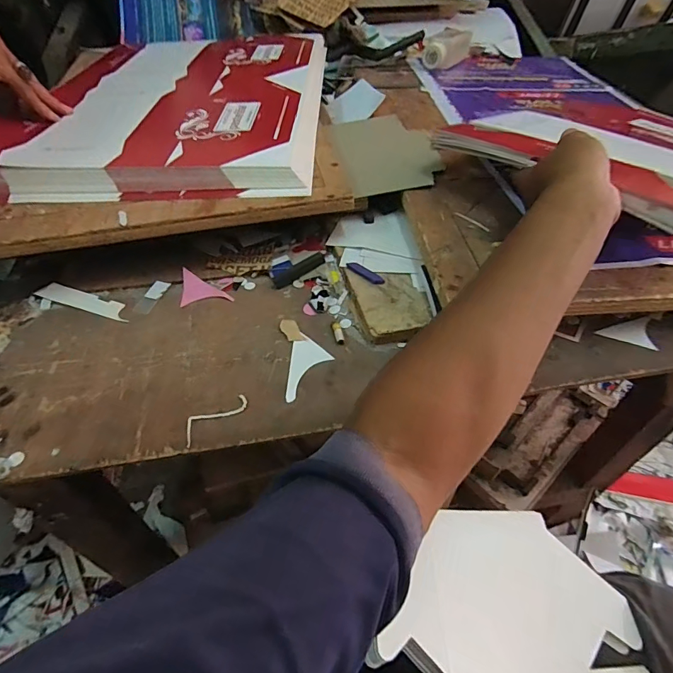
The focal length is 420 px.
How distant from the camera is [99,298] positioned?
442mm

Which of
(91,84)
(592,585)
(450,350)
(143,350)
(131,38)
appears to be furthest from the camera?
(131,38)

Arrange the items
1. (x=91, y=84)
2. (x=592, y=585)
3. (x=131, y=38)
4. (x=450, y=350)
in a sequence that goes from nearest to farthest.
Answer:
(x=450, y=350)
(x=592, y=585)
(x=91, y=84)
(x=131, y=38)

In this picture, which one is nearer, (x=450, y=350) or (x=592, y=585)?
(x=450, y=350)

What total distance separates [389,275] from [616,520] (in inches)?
35.48

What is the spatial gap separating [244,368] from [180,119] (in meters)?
0.362

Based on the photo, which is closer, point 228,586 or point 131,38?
point 228,586

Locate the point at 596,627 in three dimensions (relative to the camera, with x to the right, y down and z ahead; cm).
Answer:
(25.6, 28.6, 41.5)

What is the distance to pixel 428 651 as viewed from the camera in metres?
0.373

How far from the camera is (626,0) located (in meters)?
1.185

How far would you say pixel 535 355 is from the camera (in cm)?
29.4

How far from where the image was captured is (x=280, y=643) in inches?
6.33

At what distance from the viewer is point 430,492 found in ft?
0.875

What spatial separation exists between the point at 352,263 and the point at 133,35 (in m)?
0.815

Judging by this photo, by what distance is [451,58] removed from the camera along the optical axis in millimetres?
782

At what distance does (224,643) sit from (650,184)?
444mm

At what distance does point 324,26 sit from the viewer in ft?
2.708

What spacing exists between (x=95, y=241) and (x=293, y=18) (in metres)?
0.707

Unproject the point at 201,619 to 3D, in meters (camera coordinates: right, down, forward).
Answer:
(-0.050, 0.104, 0.154)

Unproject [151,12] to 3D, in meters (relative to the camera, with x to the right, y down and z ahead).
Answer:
(-0.394, -0.690, 0.875)

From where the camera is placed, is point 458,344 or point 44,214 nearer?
point 458,344

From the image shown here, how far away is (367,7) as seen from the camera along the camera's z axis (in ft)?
3.084

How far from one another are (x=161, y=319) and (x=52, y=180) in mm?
210
